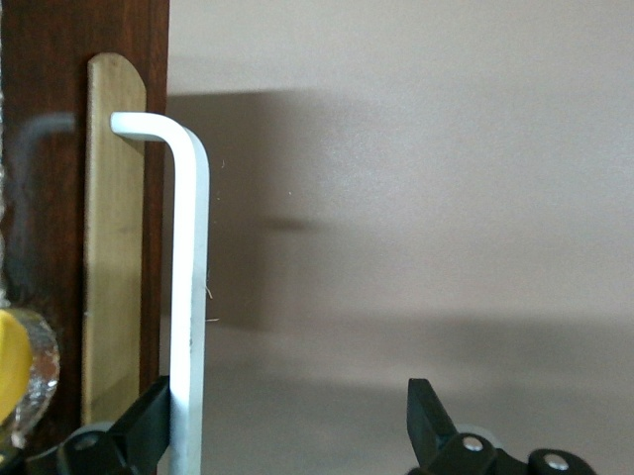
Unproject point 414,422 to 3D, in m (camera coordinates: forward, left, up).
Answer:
(0.138, -0.034, -0.065)

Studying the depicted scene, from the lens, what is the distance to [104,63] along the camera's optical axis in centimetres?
13.9

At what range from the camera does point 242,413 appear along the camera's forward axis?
0.931 feet

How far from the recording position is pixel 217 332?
0.285 m

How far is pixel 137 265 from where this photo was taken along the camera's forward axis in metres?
0.162

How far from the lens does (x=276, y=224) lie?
273mm

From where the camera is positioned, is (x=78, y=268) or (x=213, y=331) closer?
(x=78, y=268)

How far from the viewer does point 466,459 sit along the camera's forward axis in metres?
0.097

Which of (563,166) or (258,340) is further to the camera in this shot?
(258,340)

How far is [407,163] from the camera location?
0.835ft

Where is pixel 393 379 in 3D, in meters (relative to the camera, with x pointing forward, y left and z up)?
(0.262, -0.050, -0.094)

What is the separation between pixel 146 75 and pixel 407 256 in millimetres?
182

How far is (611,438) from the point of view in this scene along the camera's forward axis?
23.8 centimetres

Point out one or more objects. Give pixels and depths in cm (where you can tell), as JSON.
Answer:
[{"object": "handle", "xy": [188, 298], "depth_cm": 12.9}, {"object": "block", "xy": [10, 360]}]

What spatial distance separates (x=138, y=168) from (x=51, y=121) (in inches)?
1.43

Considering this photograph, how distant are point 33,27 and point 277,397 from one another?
9.74 inches

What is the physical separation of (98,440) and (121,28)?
5.83 inches

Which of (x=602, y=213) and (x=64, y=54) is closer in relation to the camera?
(x=64, y=54)
